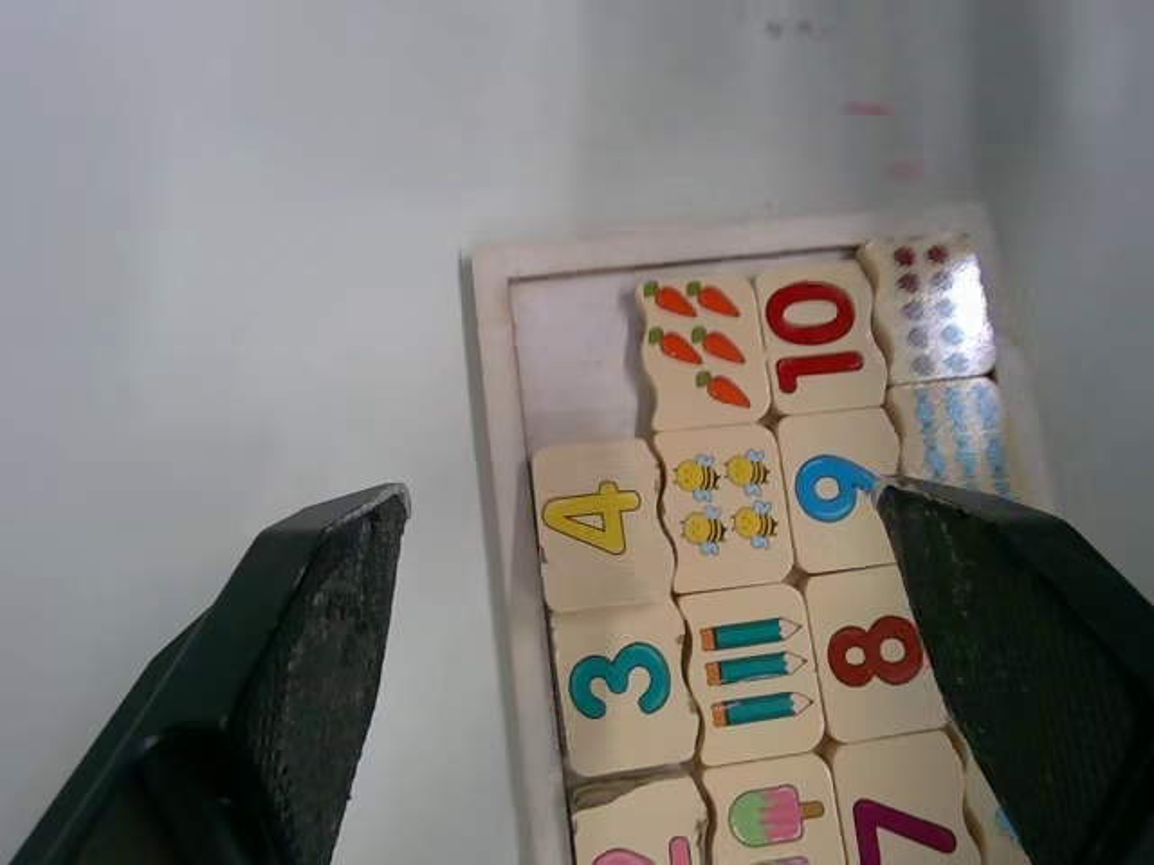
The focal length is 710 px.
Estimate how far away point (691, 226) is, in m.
0.17
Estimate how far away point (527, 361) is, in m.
0.17
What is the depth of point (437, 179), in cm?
17.1
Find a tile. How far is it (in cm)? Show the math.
Position in the image: (751, 647)
Edge pixels: (739, 589), (765, 758)
Apparent span = √((765 − 739)² + (758 − 589)²) = 171 px
Physical span ≈ 3.6 cm
Depth = focal length × physical span / apparent span = 710 × 3.6 / 171 = 14.9 cm
